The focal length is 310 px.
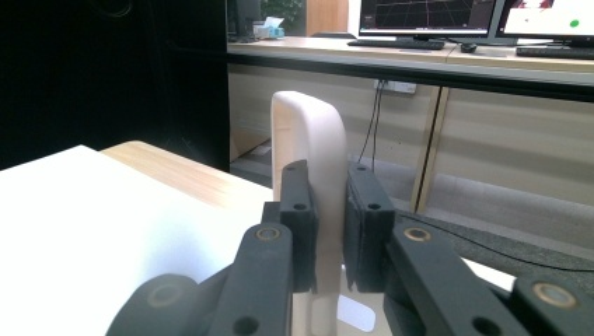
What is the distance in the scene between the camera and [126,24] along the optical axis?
4.484 feet

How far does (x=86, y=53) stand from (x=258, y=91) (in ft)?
2.581

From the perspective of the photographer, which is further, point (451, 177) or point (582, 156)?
point (451, 177)

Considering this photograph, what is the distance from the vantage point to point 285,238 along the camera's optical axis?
0.225 feet

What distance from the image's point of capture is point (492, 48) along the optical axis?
1.231 metres

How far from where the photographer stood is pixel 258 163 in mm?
1918

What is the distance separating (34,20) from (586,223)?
7.257ft

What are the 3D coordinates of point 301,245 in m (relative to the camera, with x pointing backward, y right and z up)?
(-0.078, 0.001, -0.020)

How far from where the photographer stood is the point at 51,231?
1.163ft

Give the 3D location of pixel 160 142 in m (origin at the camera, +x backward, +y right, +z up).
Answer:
(-1.635, -0.733, 0.135)

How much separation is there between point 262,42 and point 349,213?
175.8 cm

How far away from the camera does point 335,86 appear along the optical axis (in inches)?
55.38

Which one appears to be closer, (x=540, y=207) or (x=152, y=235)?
(x=152, y=235)

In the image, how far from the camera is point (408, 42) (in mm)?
1388

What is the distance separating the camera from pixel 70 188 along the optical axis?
440 millimetres

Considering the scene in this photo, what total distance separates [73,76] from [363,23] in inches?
53.63

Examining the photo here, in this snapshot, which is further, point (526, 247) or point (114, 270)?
point (526, 247)

